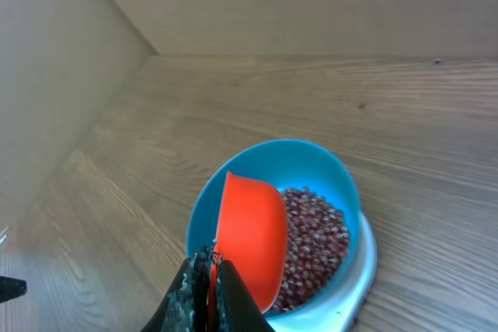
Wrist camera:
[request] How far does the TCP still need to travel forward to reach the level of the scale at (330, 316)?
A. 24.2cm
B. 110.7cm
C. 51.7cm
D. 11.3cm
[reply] D. 11.3cm
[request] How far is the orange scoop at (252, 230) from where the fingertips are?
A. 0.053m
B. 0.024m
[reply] B. 0.024m
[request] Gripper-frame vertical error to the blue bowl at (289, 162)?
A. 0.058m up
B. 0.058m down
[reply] B. 0.058m down
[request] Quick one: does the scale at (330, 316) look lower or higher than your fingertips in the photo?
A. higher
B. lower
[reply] B. lower
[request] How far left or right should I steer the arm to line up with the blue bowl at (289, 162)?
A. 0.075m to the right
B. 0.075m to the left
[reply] A. 0.075m to the right
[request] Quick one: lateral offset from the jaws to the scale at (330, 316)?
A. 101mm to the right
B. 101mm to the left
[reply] A. 101mm to the right
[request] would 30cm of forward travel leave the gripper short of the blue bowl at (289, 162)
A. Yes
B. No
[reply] B. No
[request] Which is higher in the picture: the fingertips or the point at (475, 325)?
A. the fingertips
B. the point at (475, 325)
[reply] A. the fingertips
